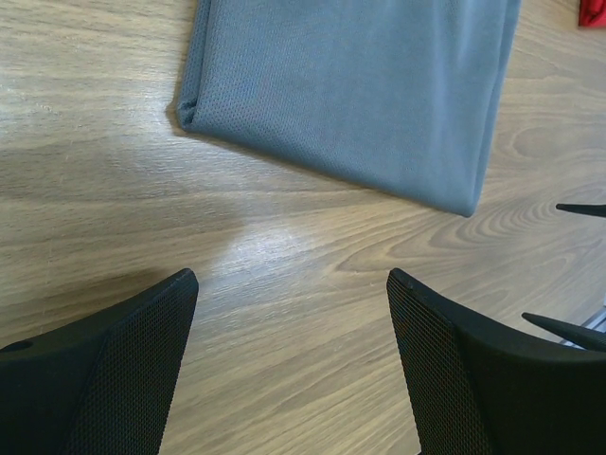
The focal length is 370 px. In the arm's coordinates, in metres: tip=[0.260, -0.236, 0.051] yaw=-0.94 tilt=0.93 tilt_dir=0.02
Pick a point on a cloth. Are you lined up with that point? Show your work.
Cloth: at (375, 94)
Where the gripper would land if it went straight down: (243, 260)
Error right in the picture ≈ 0.074 m
Error up in the picture ≈ 0.084 m
Picture right, in the arm's axes = (cos(yaw), sin(yaw)) = (cos(-0.94), sin(-0.94)) = (0.590, -0.808)
Picture up, in the arm's axes = (-sin(yaw), cos(yaw)) = (0.808, 0.590)
Move = error right · picture right + error up · picture up = 0.074 · (0.590, -0.808) + 0.084 · (0.808, 0.590) = (0.112, -0.010) m
Goal = tip + move = (0.260, -0.236) + (0.112, -0.010) = (0.372, -0.246) m
Length of the move = √(0.112² + (-0.010)²) = 0.112 m
Lined up (within 0.02 m)? 0.112 ≥ 0.02, so no
